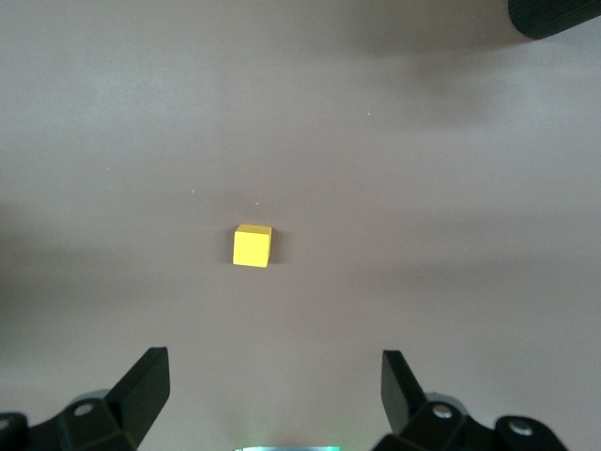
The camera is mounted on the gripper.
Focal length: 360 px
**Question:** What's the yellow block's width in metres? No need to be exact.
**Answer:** Approximately 0.06 m

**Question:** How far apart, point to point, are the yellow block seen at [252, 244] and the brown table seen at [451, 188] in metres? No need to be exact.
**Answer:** Approximately 0.31 m

